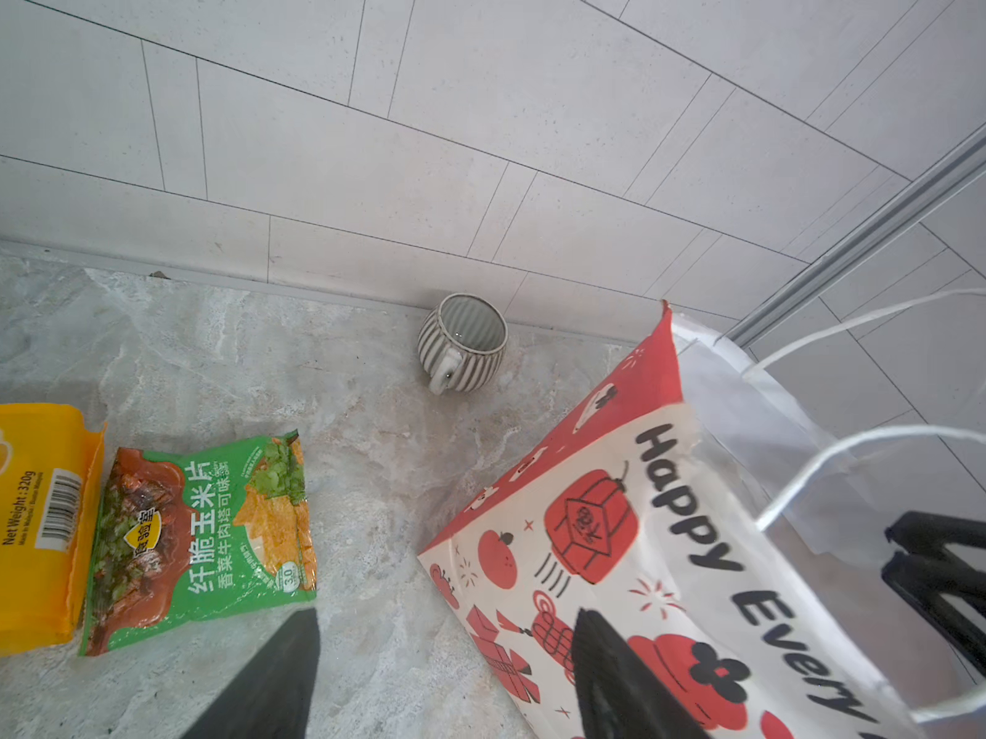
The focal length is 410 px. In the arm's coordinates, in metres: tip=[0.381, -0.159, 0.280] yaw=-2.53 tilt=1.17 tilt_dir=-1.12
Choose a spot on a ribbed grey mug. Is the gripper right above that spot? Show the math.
Ribbed grey mug: at (461, 311)
Going straight down, the gripper lands at: (304, 711)
Offset right in the image ~ 0.101 m
Offset up in the image ~ 0.359 m
Image right, in the arm's axes = (cos(yaw), sin(yaw)) = (cos(-2.53), sin(-2.53)) = (-0.819, -0.574)
Image up, in the arm's axes = (-sin(yaw), cos(yaw)) = (0.574, -0.819)
Move = offset right * image right + offset up * image up = 0.101 * (-0.819, -0.574) + 0.359 * (0.574, -0.819) = (0.123, -0.352) m
Target = tip + move = (0.381, -0.159) + (0.123, -0.352) = (0.504, -0.511) m
Length of the move = sqrt(0.123**2 + (-0.352)**2) = 0.373 m
Lined up (within 0.02 m)? 0.373 >= 0.02, so no
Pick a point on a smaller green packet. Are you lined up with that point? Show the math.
Smaller green packet: at (203, 534)
Going straight down, the gripper lands at: (304, 711)
Offset right in the image ~ -0.096 m
Offset up in the image ~ 0.097 m
Image right, in the arm's axes = (cos(yaw), sin(yaw)) = (cos(-2.53), sin(-2.53)) = (-0.819, -0.574)
Image up, in the arm's axes = (-sin(yaw), cos(yaw)) = (0.574, -0.819)
Move = offset right * image right + offset up * image up = -0.096 * (-0.819, -0.574) + 0.097 * (0.574, -0.819) = (0.134, -0.024) m
Target = tip + move = (0.381, -0.159) + (0.134, -0.024) = (0.515, -0.183) m
Length of the move = sqrt(0.134**2 + (-0.024)**2) = 0.136 m
Lined up (within 0.02 m)? 0.136 >= 0.02, so no
